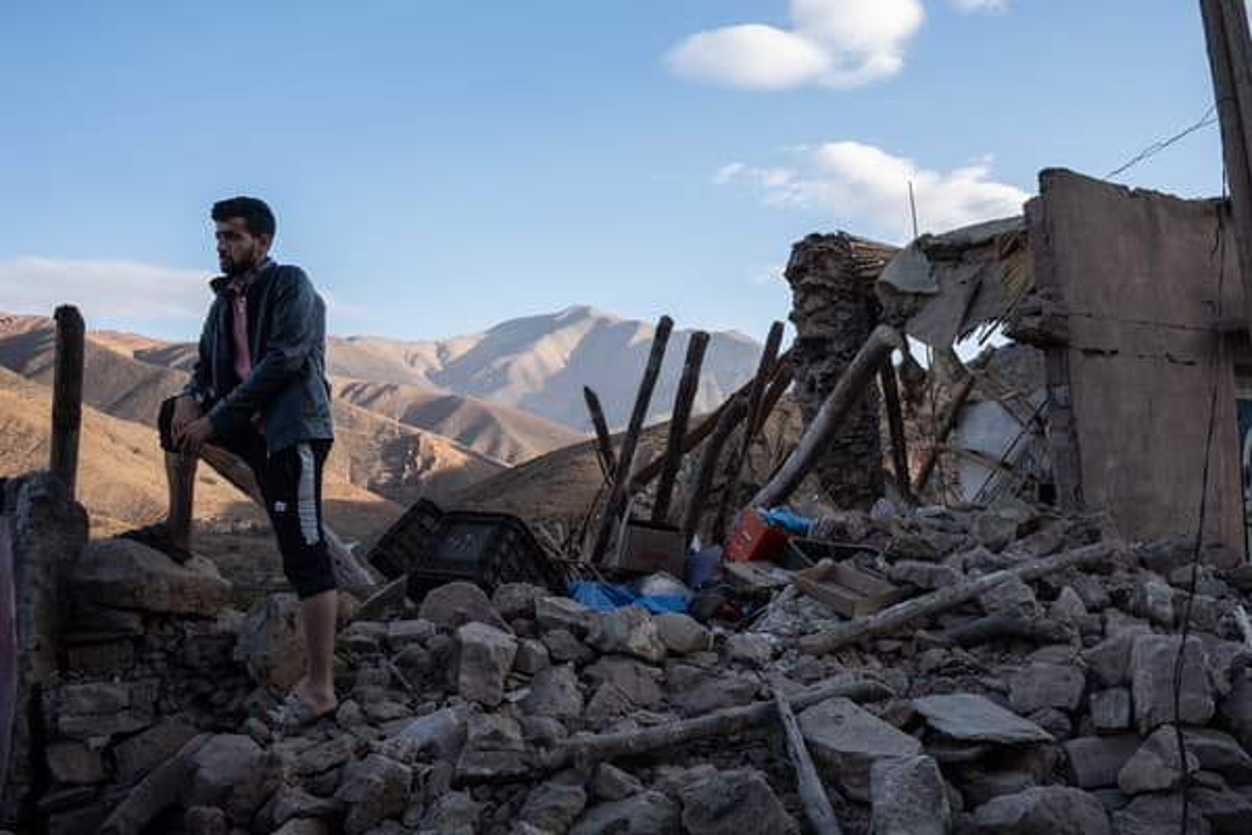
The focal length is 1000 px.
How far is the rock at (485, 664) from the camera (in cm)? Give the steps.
Edges: (485, 623), (485, 704)
Physical span: about 29.8 cm
Span in pixels = 704 - 623 = 81 px
Depth = focal length * physical span / span in pixels = 1000 * 29.8 / 81 = 367.9 cm
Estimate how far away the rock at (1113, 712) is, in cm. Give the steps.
Edges: (1110, 688), (1110, 731)
Physical span: about 13.8 cm
Span in pixels = 731 - 688 = 43 px
Depth = focal length * physical span / span in pixels = 1000 * 13.8 / 43 = 320.9 cm
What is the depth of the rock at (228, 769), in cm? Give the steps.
Edges: (183, 802), (263, 751)
Physical span: about 29.5 cm
Span in pixels = sqrt((263 - 183)^2 + (802 - 751)^2) = 95 px
Depth = focal length * physical span / span in pixels = 1000 * 29.5 / 95 = 310.5 cm
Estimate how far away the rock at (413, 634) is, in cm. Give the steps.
Edges: (386, 638), (435, 626)
Physical span: about 21.0 cm
Span in pixels = sqrt((435 - 386)^2 + (638 - 626)^2) = 50 px
Depth = focal length * physical span / span in pixels = 1000 * 21.0 / 50 = 420.0 cm
